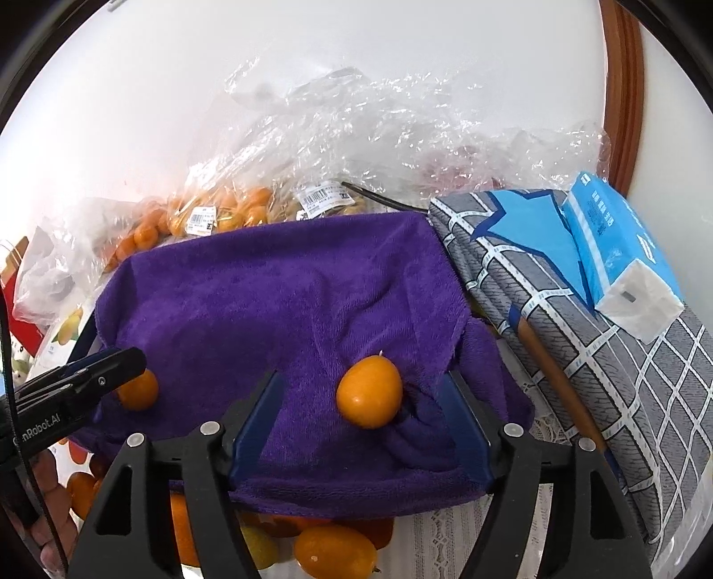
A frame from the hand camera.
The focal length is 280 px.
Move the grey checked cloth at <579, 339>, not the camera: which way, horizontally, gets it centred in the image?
Left.
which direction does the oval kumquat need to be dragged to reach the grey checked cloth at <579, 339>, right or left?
Right.
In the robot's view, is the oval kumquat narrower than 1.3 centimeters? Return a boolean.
False
